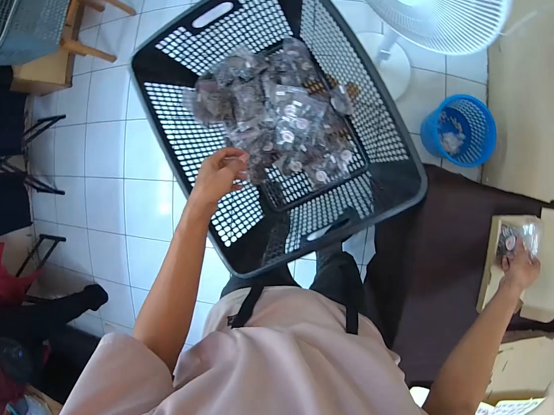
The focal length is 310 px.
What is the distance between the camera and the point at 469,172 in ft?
3.83

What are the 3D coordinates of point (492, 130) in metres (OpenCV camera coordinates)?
(0.797, -0.297, 0.898)

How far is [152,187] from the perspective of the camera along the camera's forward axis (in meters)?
1.54

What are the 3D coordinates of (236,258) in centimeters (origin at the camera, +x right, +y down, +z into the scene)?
(-8.6, 10.6, 62.5)

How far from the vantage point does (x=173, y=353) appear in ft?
1.19

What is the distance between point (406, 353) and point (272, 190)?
0.56m

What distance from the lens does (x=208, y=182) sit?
446 millimetres

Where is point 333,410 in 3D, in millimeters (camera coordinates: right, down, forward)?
(47, 172, 214)

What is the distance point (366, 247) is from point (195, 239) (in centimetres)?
103.6

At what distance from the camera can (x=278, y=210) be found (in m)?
0.86

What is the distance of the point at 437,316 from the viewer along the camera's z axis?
538mm

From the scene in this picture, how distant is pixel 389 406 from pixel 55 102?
2.20 m

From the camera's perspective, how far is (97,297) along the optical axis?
5.349 feet

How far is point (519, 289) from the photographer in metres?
0.38

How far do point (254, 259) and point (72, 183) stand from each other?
1.53 m

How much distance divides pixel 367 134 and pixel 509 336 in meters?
0.61

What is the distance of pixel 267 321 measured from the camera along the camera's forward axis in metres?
0.45
